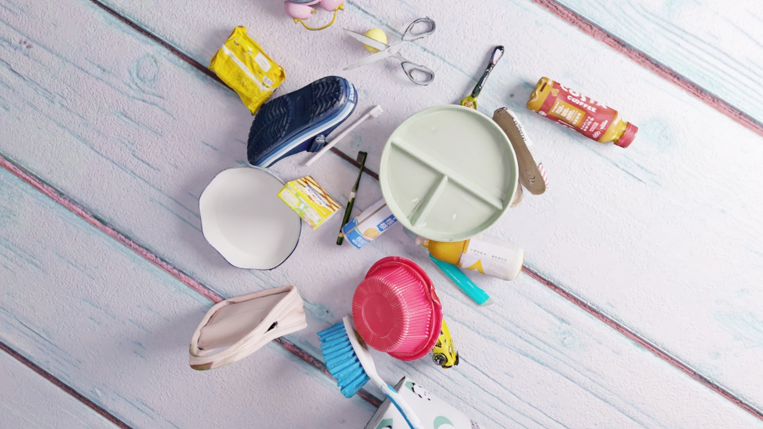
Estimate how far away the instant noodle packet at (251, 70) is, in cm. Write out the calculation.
Edge pixels: (222, 44), (270, 97)
Actual span across the line of sight ≈ 12.8 cm
Span in pixels = √((270 − 222)² + (97 − 44)²) = 72 px
Focal length ≈ 550 px
Depth = focal length × actual span / span in pixels = 550 × 12.8 / 72 = 97.8 cm
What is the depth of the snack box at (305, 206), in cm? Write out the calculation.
Edge pixels: (289, 181), (328, 220)
Actual span across the line of sight ≈ 9.7 cm
Span in pixels = √((328 − 289)² + (220 − 181)²) = 55 px
Depth = focal length × actual span / span in pixels = 550 × 9.7 / 55 = 97.0 cm
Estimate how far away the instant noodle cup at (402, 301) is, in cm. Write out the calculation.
Edge pixels: (398, 256), (398, 359)
Actual span across the line of sight ≈ 18.4 cm
Span in pixels = 359 − 256 = 103 px
Depth = focal length × actual span / span in pixels = 550 × 18.4 / 103 = 98.3 cm
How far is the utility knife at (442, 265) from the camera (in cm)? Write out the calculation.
Edge pixels: (402, 228), (489, 304)
Actual span across the line of sight ≈ 21.3 cm
Span in pixels = √((489 − 402)² + (304 − 228)²) = 116 px
Depth = focal length × actual span / span in pixels = 550 × 21.3 / 116 = 101.0 cm
